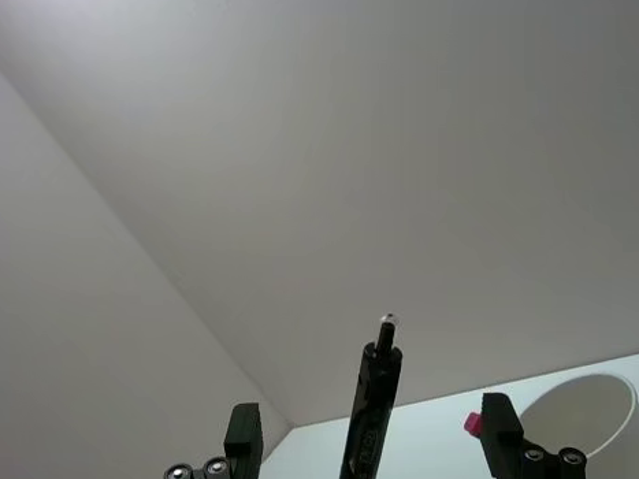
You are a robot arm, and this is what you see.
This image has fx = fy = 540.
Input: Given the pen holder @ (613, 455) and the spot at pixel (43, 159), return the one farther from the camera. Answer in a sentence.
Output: Of the pen holder @ (613, 455) and the spot at pixel (43, 159), the one sitting further away is the spot at pixel (43, 159).
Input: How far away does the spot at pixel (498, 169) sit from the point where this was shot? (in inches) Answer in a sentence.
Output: From the lens, the spot at pixel (498, 169) is about 20.3 in away.
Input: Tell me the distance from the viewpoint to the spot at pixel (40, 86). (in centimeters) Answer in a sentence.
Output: Relative to the camera, the spot at pixel (40, 86) sits at a depth of 87.0 cm.
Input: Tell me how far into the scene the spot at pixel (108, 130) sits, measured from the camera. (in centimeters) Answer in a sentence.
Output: From the viewpoint of this photo, the spot at pixel (108, 130) is 82.9 cm away.
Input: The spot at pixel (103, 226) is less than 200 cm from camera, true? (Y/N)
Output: Y
